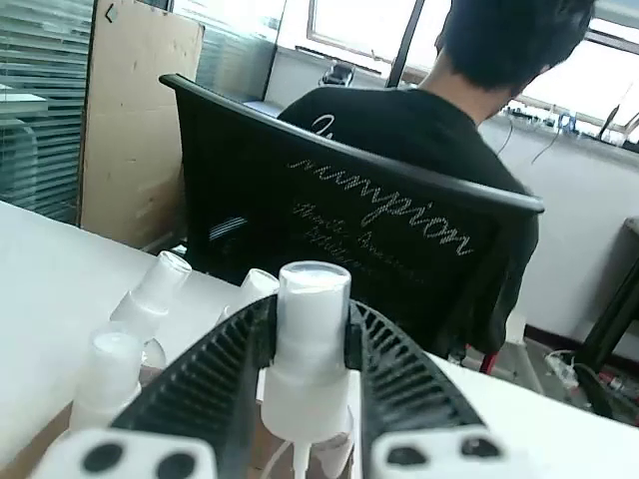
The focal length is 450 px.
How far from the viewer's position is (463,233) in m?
0.562

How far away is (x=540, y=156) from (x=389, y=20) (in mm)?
860

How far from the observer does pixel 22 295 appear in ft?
1.383

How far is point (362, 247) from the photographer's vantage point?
2.029ft

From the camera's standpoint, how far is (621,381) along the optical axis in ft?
6.521

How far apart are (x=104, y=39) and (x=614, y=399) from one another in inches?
85.07

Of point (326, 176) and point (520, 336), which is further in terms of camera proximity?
point (520, 336)

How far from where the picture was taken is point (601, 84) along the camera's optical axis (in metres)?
1.882

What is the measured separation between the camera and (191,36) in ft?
4.023

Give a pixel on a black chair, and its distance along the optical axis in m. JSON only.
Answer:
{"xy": [329, 210], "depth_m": 0.592}

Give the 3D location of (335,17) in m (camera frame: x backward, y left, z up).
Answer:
(-1.943, -0.024, 0.958)

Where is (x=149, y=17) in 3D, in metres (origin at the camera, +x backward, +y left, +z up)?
(-1.044, 0.419, 0.515)

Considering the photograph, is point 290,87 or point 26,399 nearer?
point 26,399

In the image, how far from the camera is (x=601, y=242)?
1.976 metres

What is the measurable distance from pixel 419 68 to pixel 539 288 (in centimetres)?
114.4

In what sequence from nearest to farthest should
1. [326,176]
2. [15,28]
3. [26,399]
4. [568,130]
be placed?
[26,399] → [326,176] → [15,28] → [568,130]

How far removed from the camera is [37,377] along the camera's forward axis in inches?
13.37

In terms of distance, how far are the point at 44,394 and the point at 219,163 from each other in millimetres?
356
